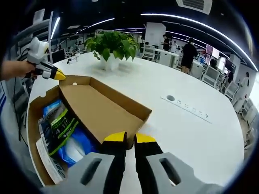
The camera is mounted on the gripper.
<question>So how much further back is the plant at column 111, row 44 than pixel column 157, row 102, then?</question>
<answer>0.104 m</answer>
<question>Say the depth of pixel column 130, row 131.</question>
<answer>0.172 m</answer>
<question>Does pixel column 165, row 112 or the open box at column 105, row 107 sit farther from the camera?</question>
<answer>Pixel column 165, row 112</answer>
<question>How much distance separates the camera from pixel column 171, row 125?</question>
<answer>0.243 m</answer>
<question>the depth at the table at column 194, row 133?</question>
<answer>0.207 m</answer>
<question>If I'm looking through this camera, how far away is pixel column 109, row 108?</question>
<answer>0.244 m</answer>
